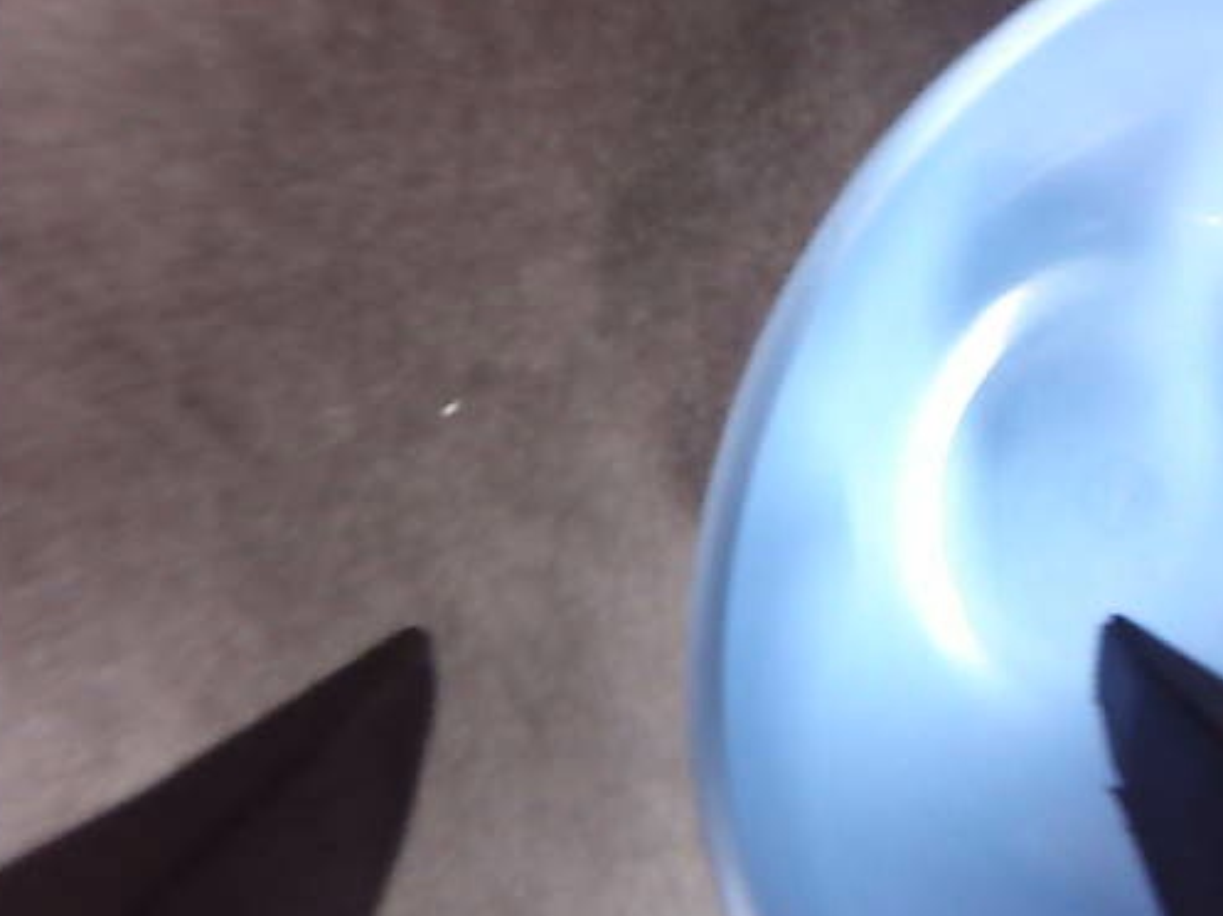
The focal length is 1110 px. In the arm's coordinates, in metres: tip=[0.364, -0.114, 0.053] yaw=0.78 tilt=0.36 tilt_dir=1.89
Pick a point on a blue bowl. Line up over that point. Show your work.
Blue bowl: pixel (1152, 336)
Spot straight below the gripper: (777, 654)
Error right in the image ~ 0.051 m
Error up in the image ~ 0.035 m
Image right, in the arm's axes = (cos(yaw), sin(yaw)) = (cos(0.78), sin(0.78)) = (0.711, 0.703)
Image up, in the arm's axes = (-sin(yaw), cos(yaw)) = (-0.703, 0.711)
Move = error right * image right + error up * image up = 0.051 * (0.711, 0.703) + 0.035 * (-0.703, 0.711) = (0.012, 0.061) m
Goal = tip + move = (0.364, -0.114) + (0.012, 0.061) = (0.376, -0.053) m
Distance to move = sqrt(0.012**2 + 0.061**2) = 0.062 m
Lined up to begin with (within 0.02 m)? 0.062 >= 0.02, so no
